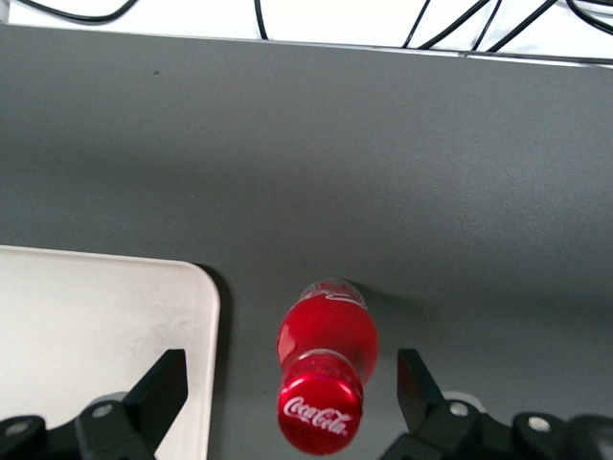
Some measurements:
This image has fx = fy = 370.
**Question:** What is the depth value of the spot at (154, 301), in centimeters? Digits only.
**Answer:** 30.2

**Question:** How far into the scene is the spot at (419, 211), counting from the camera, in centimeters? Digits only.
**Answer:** 29.6

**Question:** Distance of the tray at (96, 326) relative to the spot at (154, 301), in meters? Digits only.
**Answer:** 0.054

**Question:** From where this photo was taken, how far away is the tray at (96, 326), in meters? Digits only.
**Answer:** 0.303

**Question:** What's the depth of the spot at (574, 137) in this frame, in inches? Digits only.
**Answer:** 11.5

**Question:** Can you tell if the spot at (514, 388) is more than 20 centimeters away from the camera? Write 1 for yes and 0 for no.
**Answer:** 1

